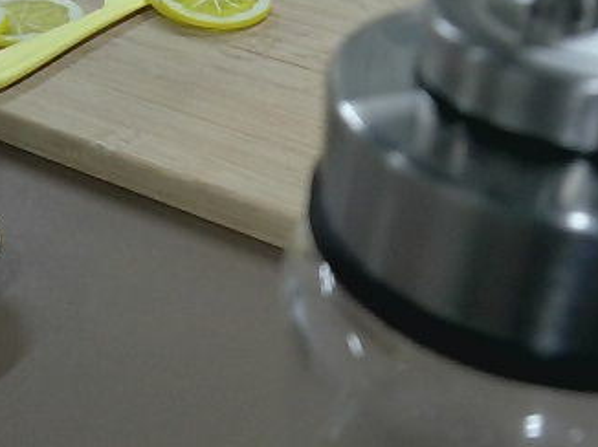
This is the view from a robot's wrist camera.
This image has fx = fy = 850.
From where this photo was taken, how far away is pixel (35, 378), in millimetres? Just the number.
269

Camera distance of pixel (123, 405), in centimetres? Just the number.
26.0

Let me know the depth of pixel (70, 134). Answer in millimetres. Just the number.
358

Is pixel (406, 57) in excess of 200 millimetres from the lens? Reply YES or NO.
NO

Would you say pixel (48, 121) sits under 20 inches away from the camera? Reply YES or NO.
YES

